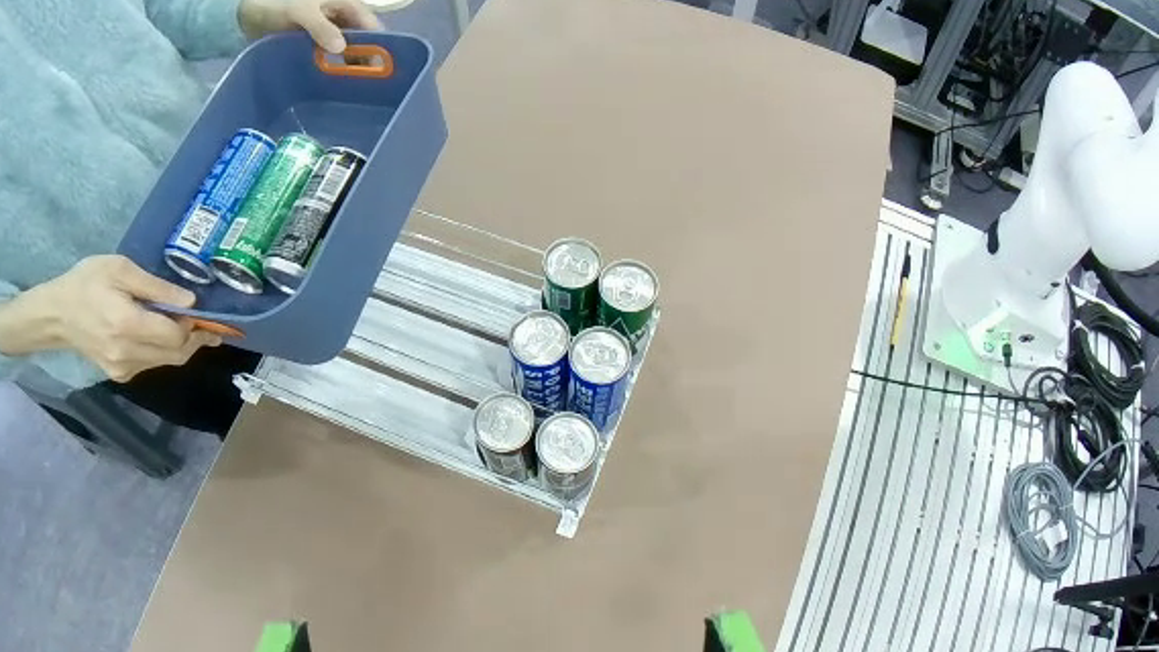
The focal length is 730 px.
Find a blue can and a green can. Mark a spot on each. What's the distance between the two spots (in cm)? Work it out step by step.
Blue can: at (540, 337), depth: about 60.5 cm
Green can: at (237, 255), depth: about 54.3 cm
Offset in the image plane: about 24.8 cm
Depth offset = 60.5 - 54.3 = 6.2 cm
Total distance = sqrt(offset in the image plane^2 + depth offset^2) = sqrt(24.8^2 + 6.2^2) = 25.6 cm
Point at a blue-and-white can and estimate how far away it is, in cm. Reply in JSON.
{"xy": [599, 351], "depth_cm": 59.5}
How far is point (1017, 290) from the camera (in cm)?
76.4
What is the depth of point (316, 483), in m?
0.72
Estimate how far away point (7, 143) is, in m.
0.50
